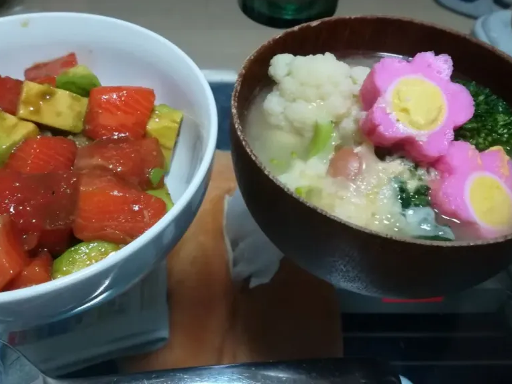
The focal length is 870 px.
A grasp on the pink flower fish cake @ column 414, row 105 requires a jaw opening of about 3.9 centimeters.
To grasp the cauliflower floret @ column 315, row 94, the gripper must open about 3.5 centimeters.
From the lens, the pink flower fish cake @ column 414, row 105 is about 32.7 centimeters away.
